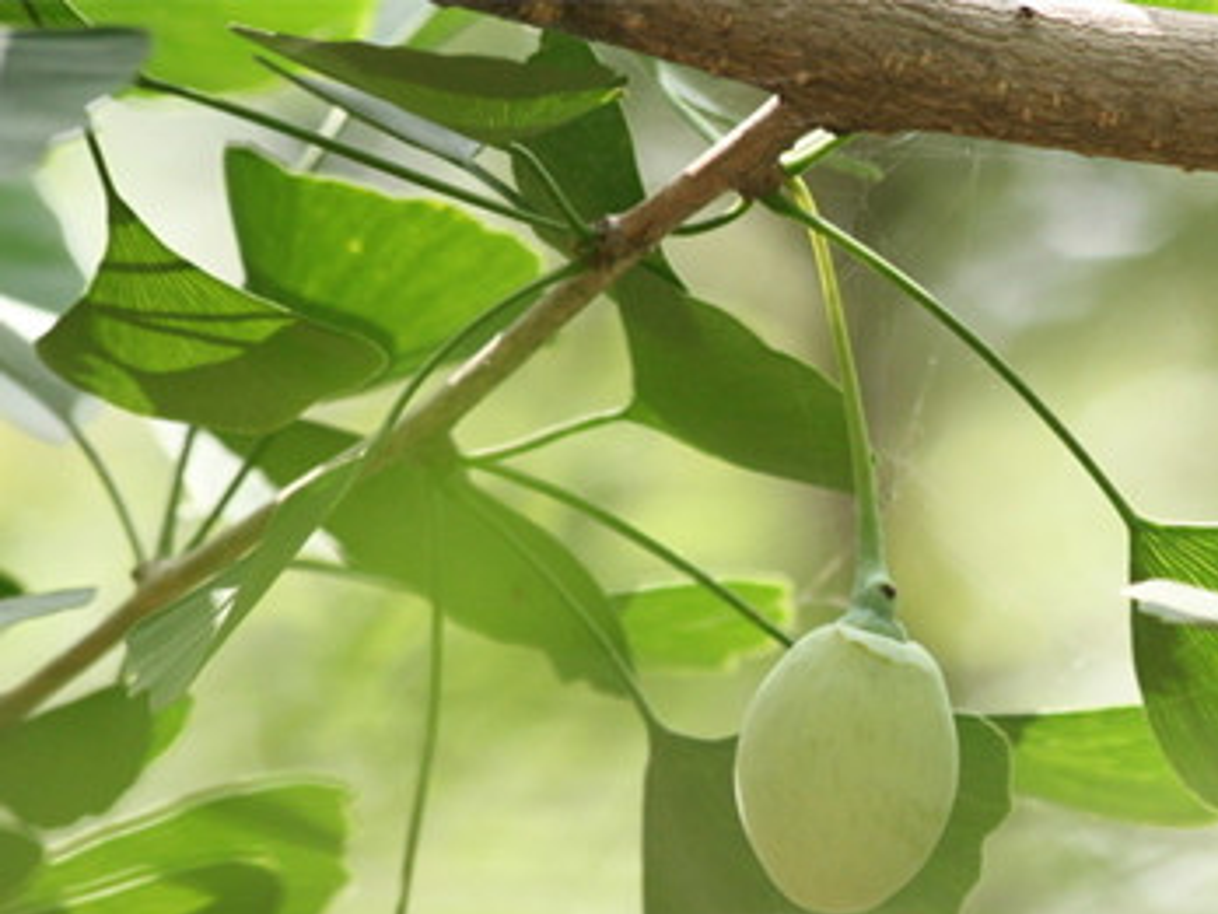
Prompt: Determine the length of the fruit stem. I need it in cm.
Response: 4.1

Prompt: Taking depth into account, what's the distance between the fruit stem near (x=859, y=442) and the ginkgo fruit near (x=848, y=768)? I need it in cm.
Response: 3.7

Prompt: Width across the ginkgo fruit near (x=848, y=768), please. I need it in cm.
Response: 1.9

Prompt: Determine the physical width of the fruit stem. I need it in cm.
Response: 0.2

